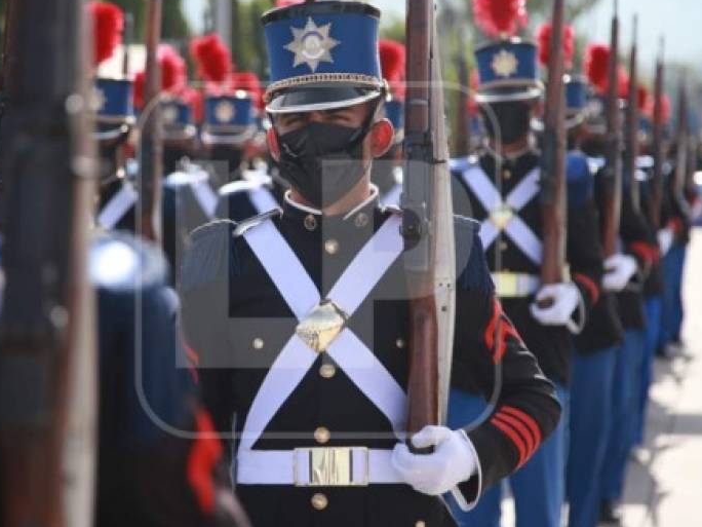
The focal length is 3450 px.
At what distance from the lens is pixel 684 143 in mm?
31634

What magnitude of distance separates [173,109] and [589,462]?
1124cm

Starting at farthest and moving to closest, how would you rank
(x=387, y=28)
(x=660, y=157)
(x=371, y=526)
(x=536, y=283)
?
1. (x=387, y=28)
2. (x=660, y=157)
3. (x=536, y=283)
4. (x=371, y=526)

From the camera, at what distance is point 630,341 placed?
1768 centimetres

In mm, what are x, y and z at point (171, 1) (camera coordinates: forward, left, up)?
(67879, 3527, 5155)

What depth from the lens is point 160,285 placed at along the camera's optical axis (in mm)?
4099

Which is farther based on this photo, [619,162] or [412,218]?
[619,162]

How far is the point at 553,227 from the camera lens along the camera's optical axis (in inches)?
509

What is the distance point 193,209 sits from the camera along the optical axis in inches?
716

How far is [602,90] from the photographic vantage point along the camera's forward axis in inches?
917

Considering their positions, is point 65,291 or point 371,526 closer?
point 65,291

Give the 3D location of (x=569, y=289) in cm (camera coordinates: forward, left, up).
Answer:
(1270, -80, -9)

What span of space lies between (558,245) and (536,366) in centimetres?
519

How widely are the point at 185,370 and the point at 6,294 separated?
2.93 feet

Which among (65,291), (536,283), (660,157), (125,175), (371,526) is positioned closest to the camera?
(65,291)

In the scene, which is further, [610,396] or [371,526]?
[610,396]

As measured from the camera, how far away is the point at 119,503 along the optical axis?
396cm

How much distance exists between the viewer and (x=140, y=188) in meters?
13.6

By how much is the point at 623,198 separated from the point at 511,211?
414 centimetres

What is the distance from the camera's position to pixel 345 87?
763cm

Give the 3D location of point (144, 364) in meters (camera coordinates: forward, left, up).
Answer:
(4.06, 0.24, -0.12)

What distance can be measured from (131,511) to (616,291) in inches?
506

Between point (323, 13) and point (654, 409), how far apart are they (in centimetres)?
1628
